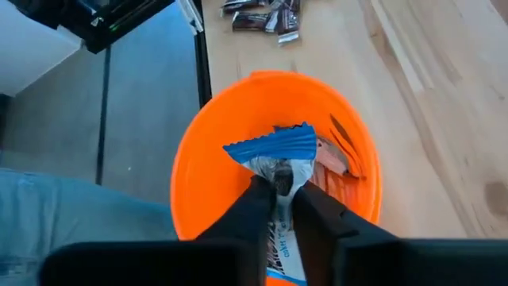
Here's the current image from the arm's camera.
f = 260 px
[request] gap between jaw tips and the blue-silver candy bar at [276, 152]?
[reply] The gap from the gripper tips to the blue-silver candy bar at [276, 152] is around 1.8 centimetres.
